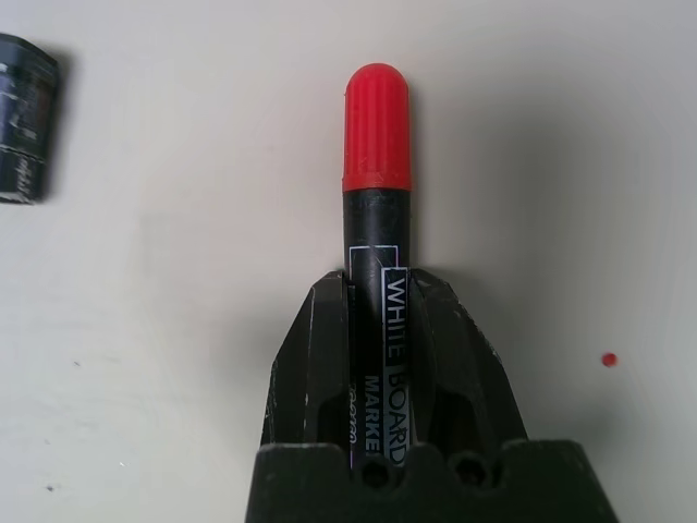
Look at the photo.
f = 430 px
If you measured straight from the spot at pixel [209, 253] to the red-capped black marker at [376, 218] with a ruler, what would you get? Tell me briefly. Answer: Roughly 46 millimetres.
Camera-to-spot at pixel [216, 167] range? Tell me briefly. Answer: Depth: 117 millimetres.
How far is it from the spot at pixel [344, 250] over to the spot at pixel [453, 44]? Tell me briefly. Answer: My estimate is 66 millimetres.
How far is the spot at pixel [252, 291] located from the spot at pixel [482, 51]? Tell me briefly. Answer: 93 millimetres or so.
